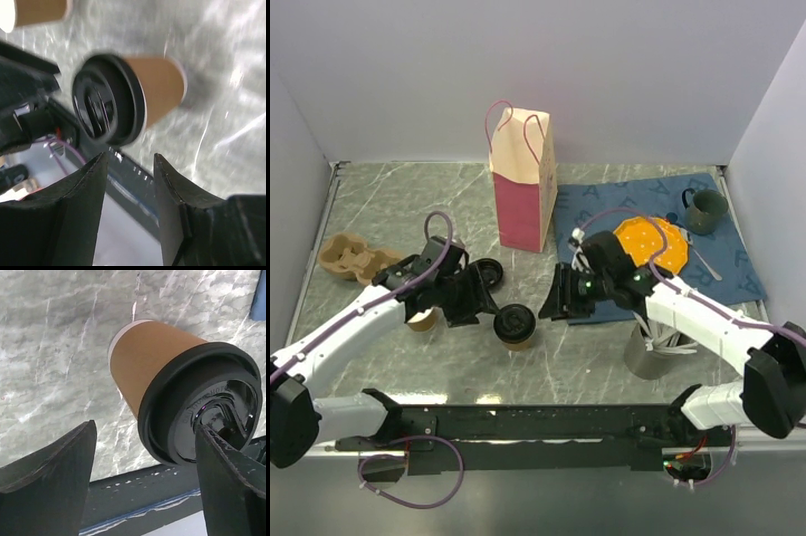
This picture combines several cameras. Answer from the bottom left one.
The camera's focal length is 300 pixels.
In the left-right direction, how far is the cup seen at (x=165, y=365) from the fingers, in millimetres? 10 mm right
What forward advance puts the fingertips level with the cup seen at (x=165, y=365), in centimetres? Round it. 4 cm
